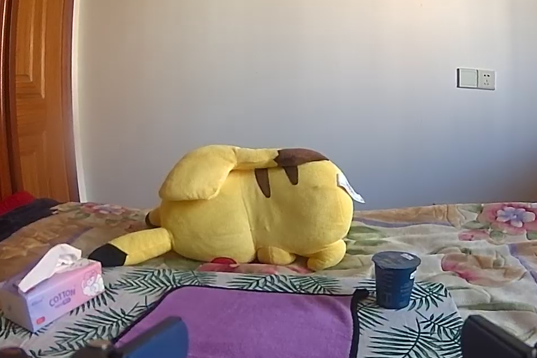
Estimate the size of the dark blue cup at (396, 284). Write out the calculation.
Real size ≈ 8.2 cm
Edges: (396, 251), (396, 309)
Size in pixels = 309 − 251 = 58 px
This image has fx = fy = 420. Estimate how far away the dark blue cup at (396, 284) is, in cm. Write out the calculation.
Distance from the camera = focal length × real size ÷ size in pixels = 420 × 8.2 ÷ 58 = 59.4 cm
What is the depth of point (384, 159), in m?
1.77
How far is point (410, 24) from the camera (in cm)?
159.8
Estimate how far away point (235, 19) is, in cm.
165.4
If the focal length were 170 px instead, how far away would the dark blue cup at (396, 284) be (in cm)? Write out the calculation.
Distance from the camera = focal length × real size ÷ size in pixels = 170 × 8.2 ÷ 58 = 24.0 cm
